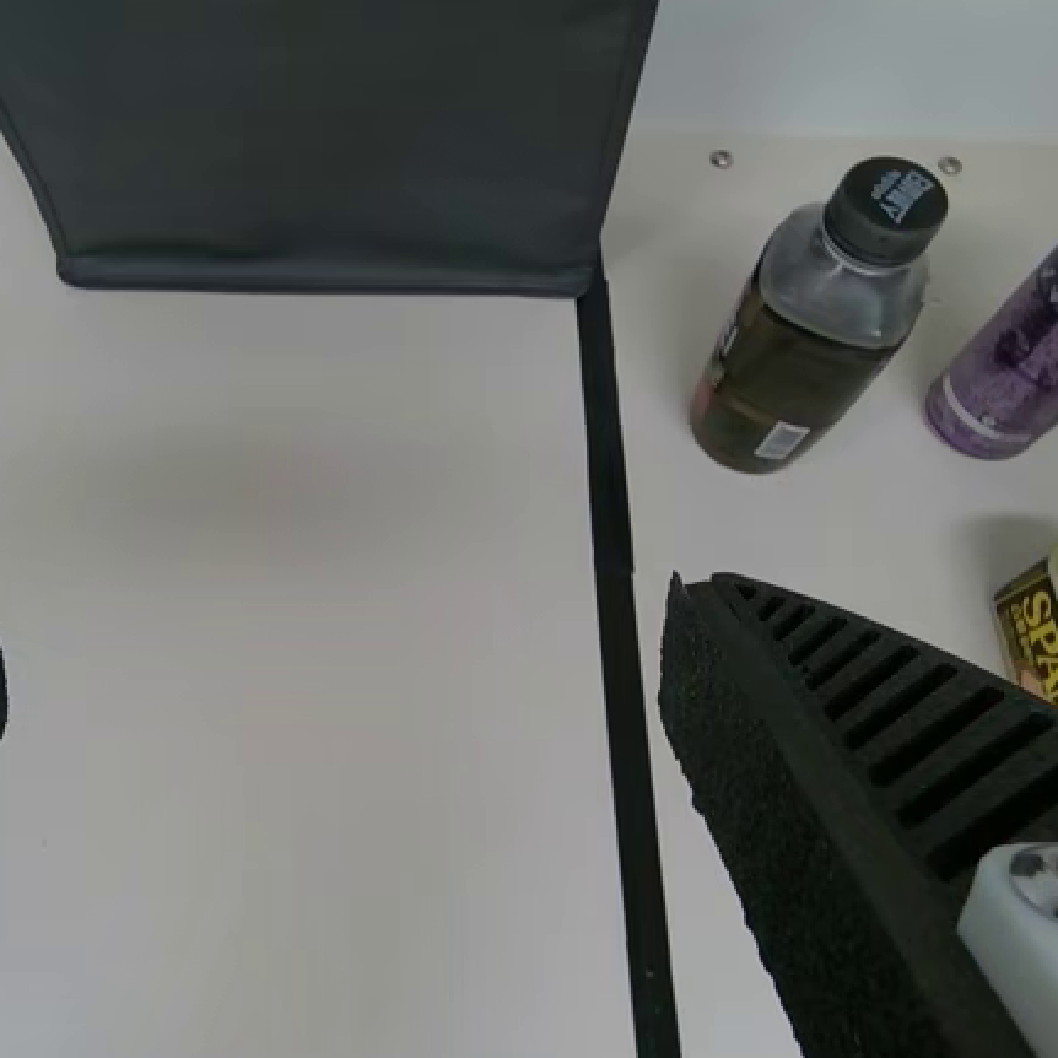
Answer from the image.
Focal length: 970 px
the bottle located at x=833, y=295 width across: 7 cm.
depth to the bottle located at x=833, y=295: 38 cm.
